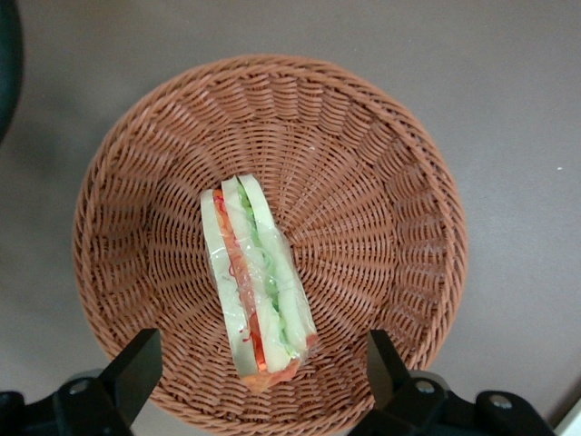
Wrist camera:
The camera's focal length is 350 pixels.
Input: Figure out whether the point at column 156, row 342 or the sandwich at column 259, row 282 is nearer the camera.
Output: The point at column 156, row 342.
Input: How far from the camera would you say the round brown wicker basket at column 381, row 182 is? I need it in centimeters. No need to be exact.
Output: 29 cm.
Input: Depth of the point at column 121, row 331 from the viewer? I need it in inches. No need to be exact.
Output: 11 in.
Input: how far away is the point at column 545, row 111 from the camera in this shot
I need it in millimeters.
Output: 291 mm.
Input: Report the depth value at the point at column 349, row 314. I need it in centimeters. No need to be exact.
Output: 30 cm.
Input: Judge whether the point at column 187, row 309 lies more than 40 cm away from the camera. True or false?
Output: False.
